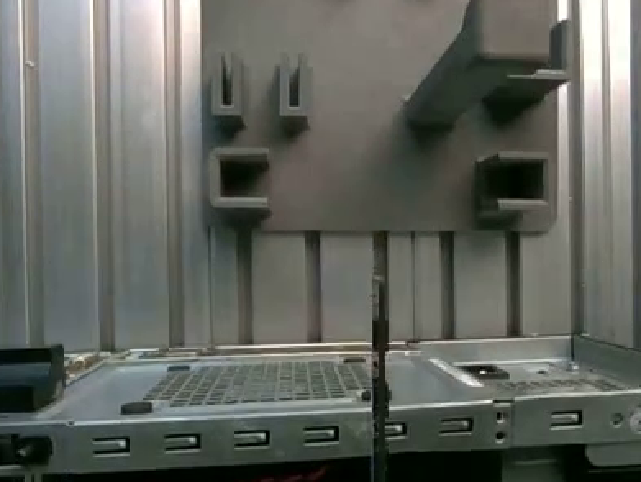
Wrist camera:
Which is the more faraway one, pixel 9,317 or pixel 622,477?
Pixel 9,317
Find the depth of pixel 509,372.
335 millimeters
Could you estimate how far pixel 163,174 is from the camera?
375 millimeters
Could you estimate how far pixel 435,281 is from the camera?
381 millimeters
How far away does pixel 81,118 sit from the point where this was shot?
375 millimeters
